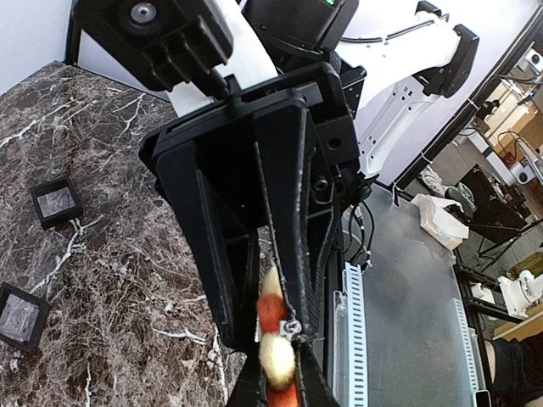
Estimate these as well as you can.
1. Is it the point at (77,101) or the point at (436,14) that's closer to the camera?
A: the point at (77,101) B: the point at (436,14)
B
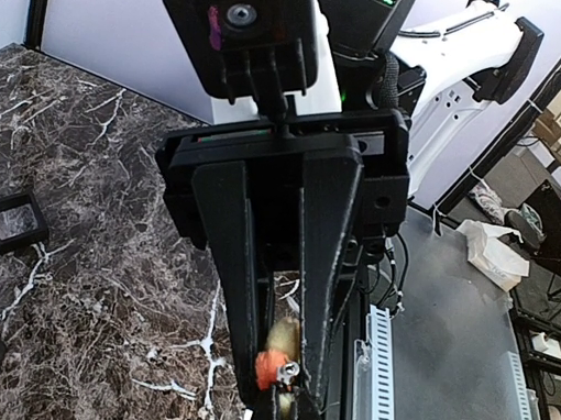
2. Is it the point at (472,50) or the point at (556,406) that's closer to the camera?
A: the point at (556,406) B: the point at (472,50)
B
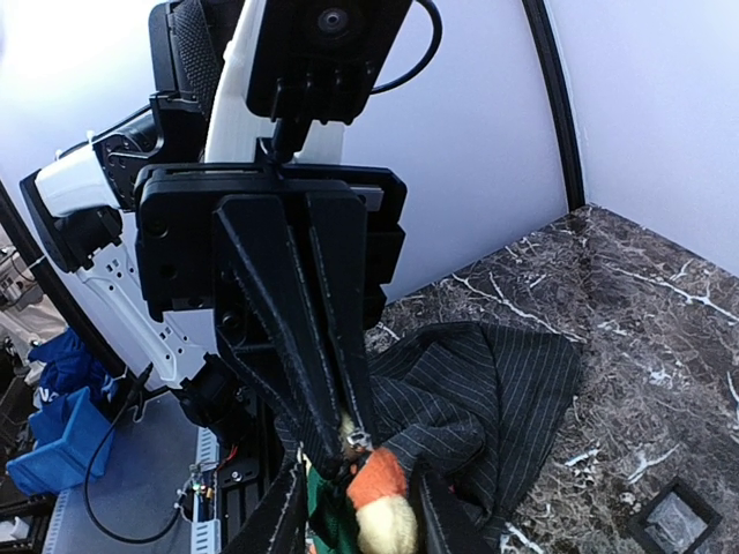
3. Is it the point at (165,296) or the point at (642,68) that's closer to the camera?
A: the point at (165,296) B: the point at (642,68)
A
